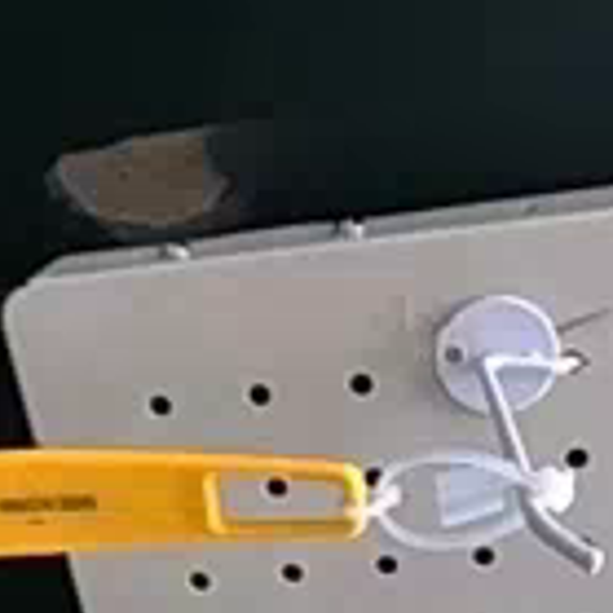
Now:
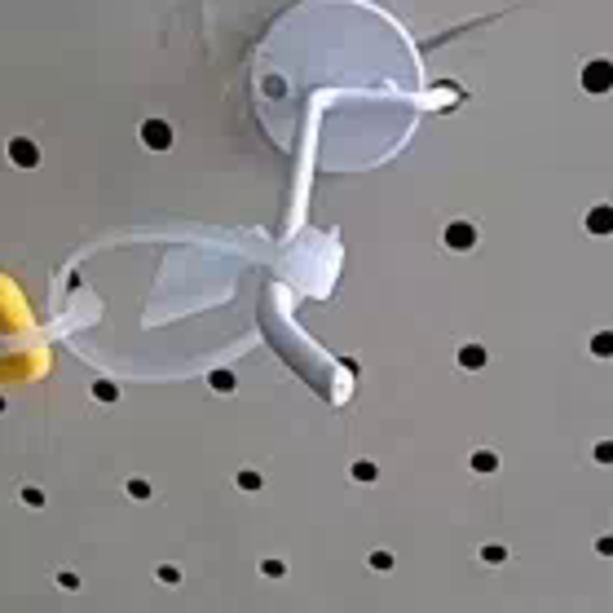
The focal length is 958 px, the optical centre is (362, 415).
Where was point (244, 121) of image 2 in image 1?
[429, 377]
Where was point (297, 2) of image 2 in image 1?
[474, 299]
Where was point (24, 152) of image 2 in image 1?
[260, 394]
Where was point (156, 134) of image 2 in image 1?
[361, 384]
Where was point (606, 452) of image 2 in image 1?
out of view
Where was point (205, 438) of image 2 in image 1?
[367, 611]
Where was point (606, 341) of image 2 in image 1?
out of view
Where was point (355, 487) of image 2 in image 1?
out of view
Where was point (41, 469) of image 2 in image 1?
out of view
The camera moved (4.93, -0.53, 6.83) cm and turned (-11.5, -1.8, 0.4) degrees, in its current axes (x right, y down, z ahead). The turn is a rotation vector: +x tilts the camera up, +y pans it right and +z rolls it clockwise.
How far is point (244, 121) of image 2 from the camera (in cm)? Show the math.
In image 1: (429, 377)
Lens distortion: small
Corrected for the turn = (429, 377) rotated by (11.5, 1.8, -0.4) degrees = (461, 179)
Disparity in x = 461 - 244 = 217 px
Pixels from centre = 461 - 362 = 99 px
Depth = (focal length * move right - pixels from centre * move ahead) / disparity = (958 * 4.93 - 99 * 6.83) / 217 = (4722.94 - 676.17) / 217 = 4046.77 / 217 = 18.6 cm
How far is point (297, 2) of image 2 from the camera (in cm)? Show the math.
In image 1: (474, 299)
Lens distortion: small
Corrected for the turn = (474, 299) rotated by (11.5, 1.8, -0.4) degrees = (509, 94)
Disparity in x = 509 - 297 = 212 px
Pixels from centre = 509 - 362 = 147 px
Depth = (focal length * move right - pixels from centre * move ahead) / disparity = (958 * 4.93 - 147 * 6.83) / 212 = (4722.94 - 1004.01) / 212 = 3718.93 / 212 = 17.5 cm
